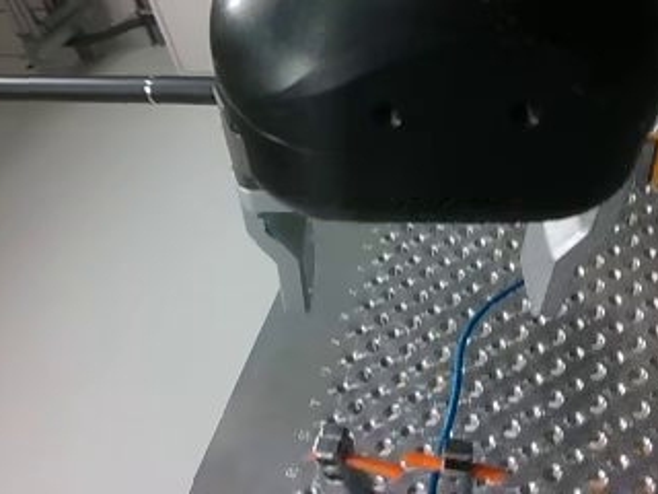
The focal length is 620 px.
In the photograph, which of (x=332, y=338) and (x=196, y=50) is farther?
(x=196, y=50)

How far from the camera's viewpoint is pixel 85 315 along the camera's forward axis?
4.621 ft

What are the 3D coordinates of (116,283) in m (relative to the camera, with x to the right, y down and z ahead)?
(-0.481, 0.082, 1.458)

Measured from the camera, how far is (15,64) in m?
2.311

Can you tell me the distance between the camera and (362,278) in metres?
0.398

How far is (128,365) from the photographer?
1305mm

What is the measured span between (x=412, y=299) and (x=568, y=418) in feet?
0.375

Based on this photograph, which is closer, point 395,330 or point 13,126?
point 395,330

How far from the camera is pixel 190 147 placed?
70.15 inches

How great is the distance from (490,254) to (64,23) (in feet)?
6.798

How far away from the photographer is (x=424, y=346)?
1.152 feet

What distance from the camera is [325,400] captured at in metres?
0.339

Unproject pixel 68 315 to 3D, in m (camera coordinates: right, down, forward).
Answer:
(-0.569, 0.152, 1.417)

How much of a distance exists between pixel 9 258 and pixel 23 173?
1.168 ft

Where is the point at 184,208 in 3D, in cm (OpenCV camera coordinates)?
(-35.9, -9.4, 159.0)

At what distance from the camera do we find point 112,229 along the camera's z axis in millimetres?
1590

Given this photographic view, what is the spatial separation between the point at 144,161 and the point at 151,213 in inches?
9.06

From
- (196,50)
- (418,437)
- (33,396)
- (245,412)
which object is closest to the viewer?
(418,437)

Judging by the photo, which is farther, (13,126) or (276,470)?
(13,126)

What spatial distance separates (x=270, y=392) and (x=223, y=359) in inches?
37.42

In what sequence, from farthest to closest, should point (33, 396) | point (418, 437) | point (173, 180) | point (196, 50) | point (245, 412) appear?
point (196, 50) > point (173, 180) > point (33, 396) > point (245, 412) > point (418, 437)

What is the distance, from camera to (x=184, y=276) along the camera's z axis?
1430mm

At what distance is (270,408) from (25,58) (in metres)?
1.993
